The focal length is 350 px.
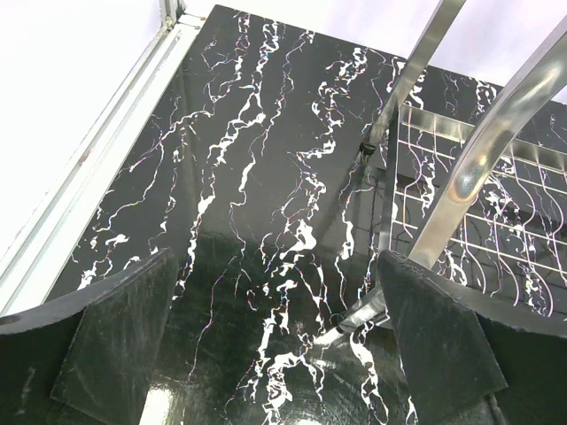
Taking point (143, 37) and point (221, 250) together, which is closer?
point (221, 250)

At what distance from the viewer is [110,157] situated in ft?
1.390

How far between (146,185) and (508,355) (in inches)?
16.07

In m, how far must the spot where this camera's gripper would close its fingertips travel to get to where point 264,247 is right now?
0.250

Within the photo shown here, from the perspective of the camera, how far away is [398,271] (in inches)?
5.08

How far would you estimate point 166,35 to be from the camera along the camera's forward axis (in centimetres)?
56.8

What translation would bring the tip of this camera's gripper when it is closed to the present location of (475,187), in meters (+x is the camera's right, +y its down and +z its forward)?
(0.117, -0.036, 0.058)

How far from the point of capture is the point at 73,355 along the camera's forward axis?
7.4 cm

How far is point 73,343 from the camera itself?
7.4 centimetres

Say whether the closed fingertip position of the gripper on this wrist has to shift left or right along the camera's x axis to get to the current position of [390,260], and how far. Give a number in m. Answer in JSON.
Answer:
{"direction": "right", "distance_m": 0.044}

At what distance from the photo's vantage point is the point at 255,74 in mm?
538

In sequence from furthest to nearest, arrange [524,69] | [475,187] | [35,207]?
1. [35,207]
2. [475,187]
3. [524,69]

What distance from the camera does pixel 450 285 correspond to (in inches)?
4.06

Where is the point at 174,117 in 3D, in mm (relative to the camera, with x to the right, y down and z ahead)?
(-151, -134, 470)

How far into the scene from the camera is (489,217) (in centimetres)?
47.4

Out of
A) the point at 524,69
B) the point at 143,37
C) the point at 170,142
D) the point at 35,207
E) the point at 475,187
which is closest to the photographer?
the point at 524,69

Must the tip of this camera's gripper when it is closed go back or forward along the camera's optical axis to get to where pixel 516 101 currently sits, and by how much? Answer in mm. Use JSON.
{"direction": "forward", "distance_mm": 25}

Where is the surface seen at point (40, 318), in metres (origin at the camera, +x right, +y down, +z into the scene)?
(-0.053, 0.022, 0.074)

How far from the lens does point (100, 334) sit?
0.277 feet

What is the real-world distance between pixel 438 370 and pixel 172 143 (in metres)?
0.422

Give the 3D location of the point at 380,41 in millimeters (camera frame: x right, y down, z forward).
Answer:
(171, -313, 613)

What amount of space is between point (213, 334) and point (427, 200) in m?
0.325

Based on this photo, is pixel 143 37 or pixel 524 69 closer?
pixel 524 69

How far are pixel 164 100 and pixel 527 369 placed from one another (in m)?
0.508

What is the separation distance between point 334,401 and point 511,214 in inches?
14.22

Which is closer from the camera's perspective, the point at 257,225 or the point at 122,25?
the point at 257,225

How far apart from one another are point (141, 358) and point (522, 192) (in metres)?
0.569
